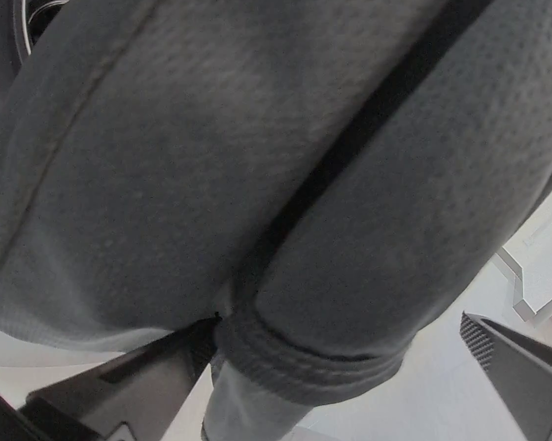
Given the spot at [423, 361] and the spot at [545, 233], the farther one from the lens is the spot at [545, 233].
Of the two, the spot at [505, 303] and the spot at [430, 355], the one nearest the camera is the spot at [430, 355].
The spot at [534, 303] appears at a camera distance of 104 cm.
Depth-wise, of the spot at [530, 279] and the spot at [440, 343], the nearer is the spot at [440, 343].
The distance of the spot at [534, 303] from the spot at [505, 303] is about 20 cm.
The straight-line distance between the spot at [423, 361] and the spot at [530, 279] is 153 cm.
